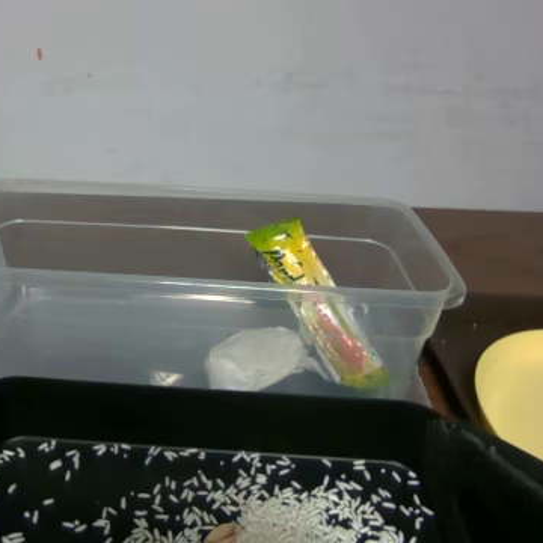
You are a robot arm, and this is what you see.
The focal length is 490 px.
Input: For alignment with the green-and-orange snack wrapper, is a left correction of the hand required?
Options: No | Yes
Output: No
Input: Approach-axis distance from fingertips to the green-and-orange snack wrapper, please.
Options: 4.1 cm | 13.5 cm | 24.6 cm | 7.4 cm
Output: 24.6 cm
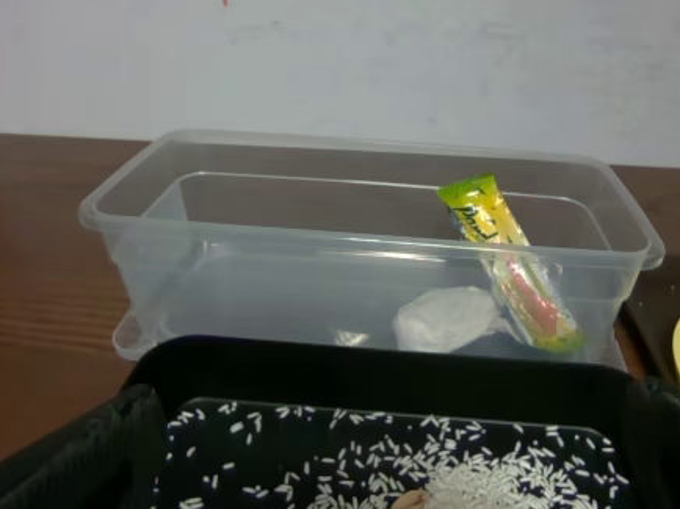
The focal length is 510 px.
Input: For alignment with the green-and-orange snack wrapper, is a left correction of the hand required?
Options: No | Yes
Output: No
Input: Approach-axis distance from fingertips to the green-and-orange snack wrapper, please.
Options: 12.8 cm | 24.6 cm | 6.6 cm
Output: 24.6 cm
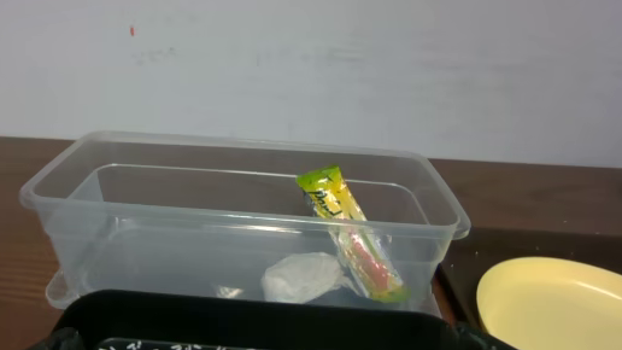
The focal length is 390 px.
Input: For alignment with the yellow plate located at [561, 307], is a left correction of the hand required?
Options: No | Yes
Output: No
Input: Approach-axis distance from fingertips to the yellow plate, please.
Options: 19.1 cm | 9.9 cm | 5.1 cm | 2.6 cm
Output: 19.1 cm
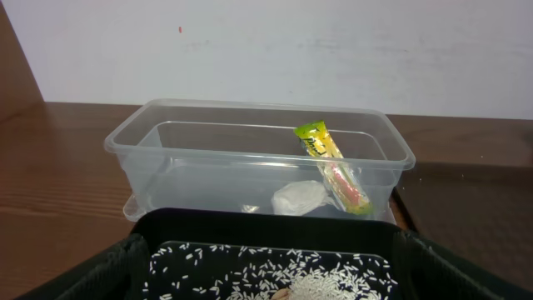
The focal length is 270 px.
Input: For alignment with the green-and-orange snack wrapper, is a left correction of the hand required?
Options: Yes | No
Output: No
Input: Approach-axis distance from fingertips to the green-and-orange snack wrapper, please.
Options: 7.2 cm | 13.3 cm | 45.6 cm | 24.6 cm
Output: 24.6 cm
